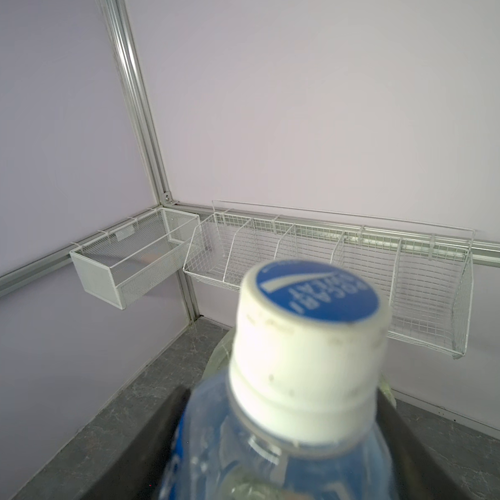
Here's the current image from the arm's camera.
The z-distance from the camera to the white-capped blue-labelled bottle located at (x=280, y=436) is 6.5 cm.
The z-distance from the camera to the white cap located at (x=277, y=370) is 6.5 cm.
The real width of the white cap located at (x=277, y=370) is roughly 3.7 cm.
